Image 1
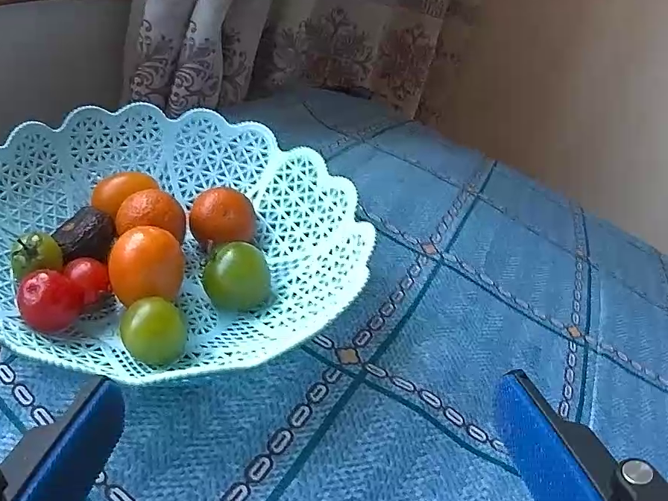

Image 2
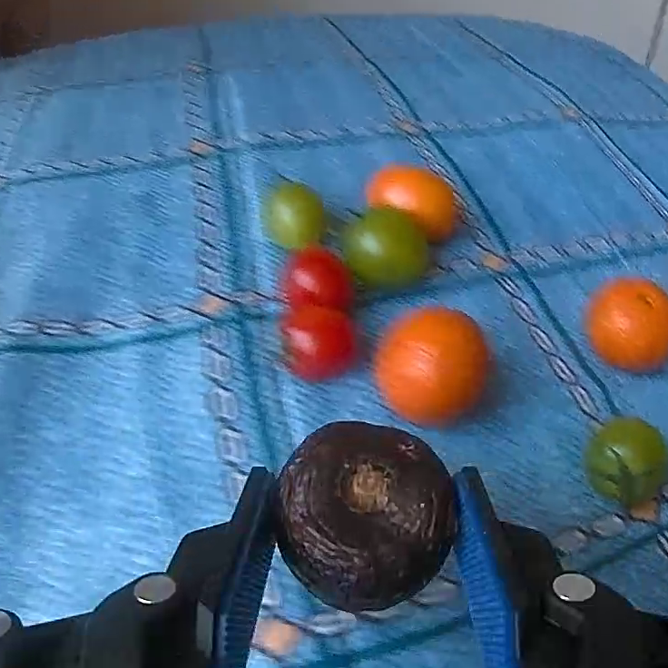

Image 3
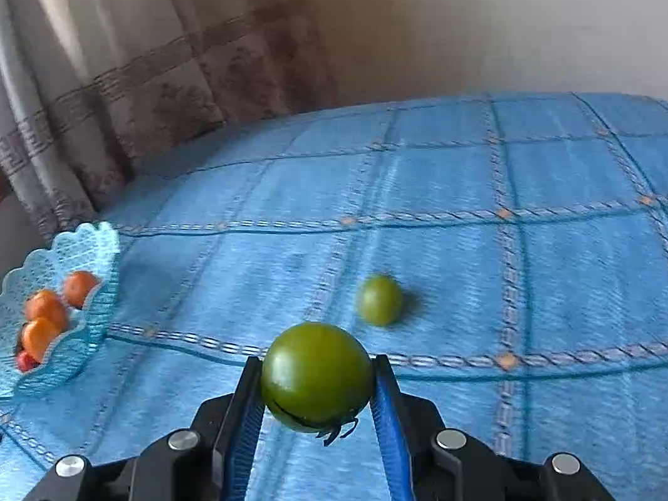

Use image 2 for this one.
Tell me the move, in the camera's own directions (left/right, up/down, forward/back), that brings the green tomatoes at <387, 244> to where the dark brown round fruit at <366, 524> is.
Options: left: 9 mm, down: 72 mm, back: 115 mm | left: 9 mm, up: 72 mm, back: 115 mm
left: 9 mm, down: 72 mm, back: 115 mm
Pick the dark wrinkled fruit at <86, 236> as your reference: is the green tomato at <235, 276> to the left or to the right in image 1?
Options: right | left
right
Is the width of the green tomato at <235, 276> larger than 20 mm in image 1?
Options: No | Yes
Yes
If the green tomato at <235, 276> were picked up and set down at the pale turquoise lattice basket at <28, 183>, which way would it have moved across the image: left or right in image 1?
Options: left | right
left
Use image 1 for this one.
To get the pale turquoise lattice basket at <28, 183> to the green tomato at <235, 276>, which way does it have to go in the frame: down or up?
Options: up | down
down
